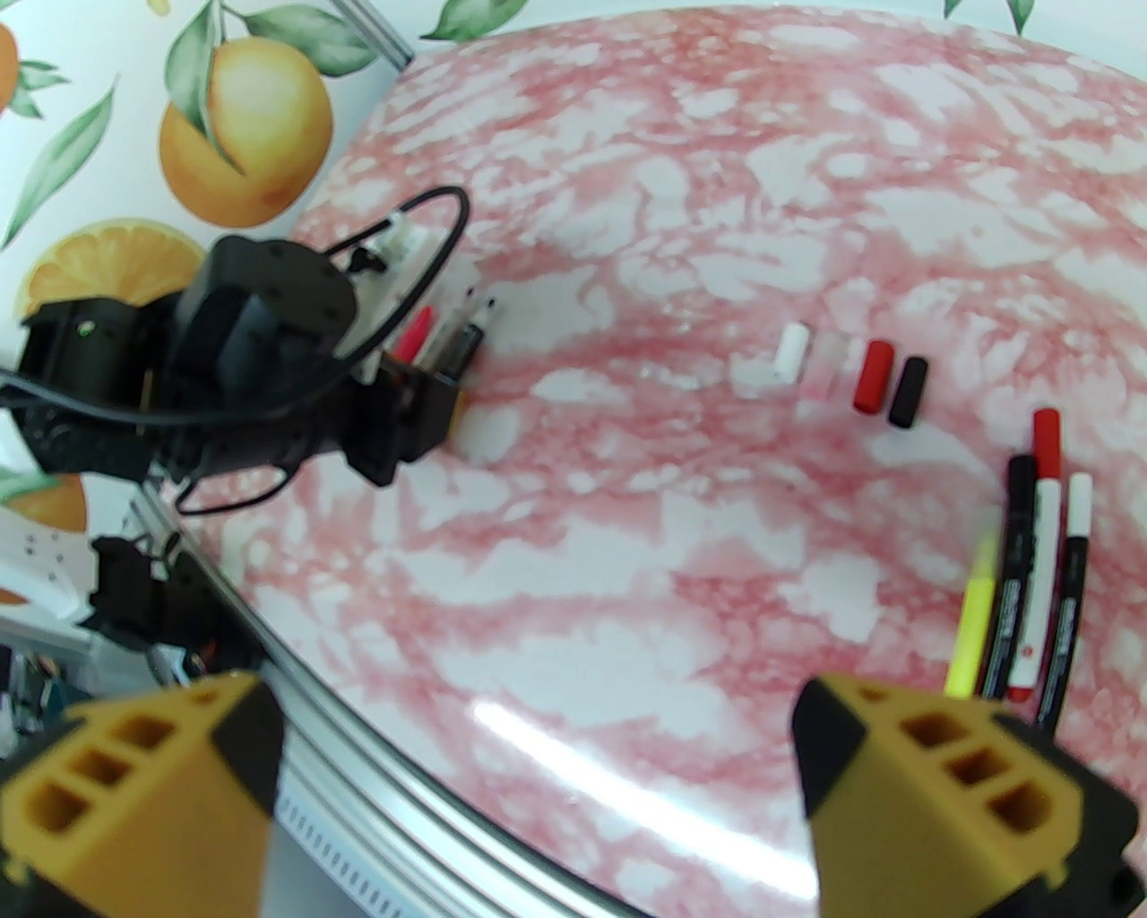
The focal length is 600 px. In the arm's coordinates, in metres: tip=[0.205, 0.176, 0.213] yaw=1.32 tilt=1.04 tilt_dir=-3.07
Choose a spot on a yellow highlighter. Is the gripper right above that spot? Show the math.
Yellow highlighter: at (976, 619)
Where the gripper would land: (750, 708)
Gap right in the image: about 0.118 m
Gap up in the image: about 0.019 m
Image right, in the arm's axes = (cos(yaw), sin(yaw)) = (cos(1.32), sin(1.32)) = (0.248, 0.969)
Image up, in the arm's axes = (-sin(yaw), cos(yaw)) = (-0.969, 0.248)
Move = gap right * image right + gap up * image up = 0.118 * (0.248, 0.969) + 0.019 * (-0.969, 0.248) = (0.011, 0.119) m
Target = tip + move = (0.205, 0.176) + (0.011, 0.119) = (0.216, 0.295) m
Distance to move = sqrt(0.011^2 + 0.119^2) = 0.120 m
Lined up (within 0.02 m)? 0.120 >= 0.02, so no
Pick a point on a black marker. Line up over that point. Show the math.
Black marker: at (1016, 557)
Where the gripper would land: (750, 708)
Gap right in the image: about 0.145 m
Gap up in the image: about 0.042 m
Image right, in the arm's axes = (cos(yaw), sin(yaw)) = (cos(1.32), sin(1.32)) = (0.248, 0.969)
Image up, in the arm's axes = (-sin(yaw), cos(yaw)) = (-0.969, 0.248)
Move = gap right * image right + gap up * image up = 0.145 * (0.248, 0.969) + 0.042 * (-0.969, 0.248) = (-0.005, 0.151) m
Target = tip + move = (0.205, 0.176) + (-0.005, 0.151) = (0.200, 0.327) m
Distance to move = sqrt((-0.005)^2 + 0.151^2) = 0.151 m
Already lined up (within 0.02 m)? 0.151 >= 0.02, so no
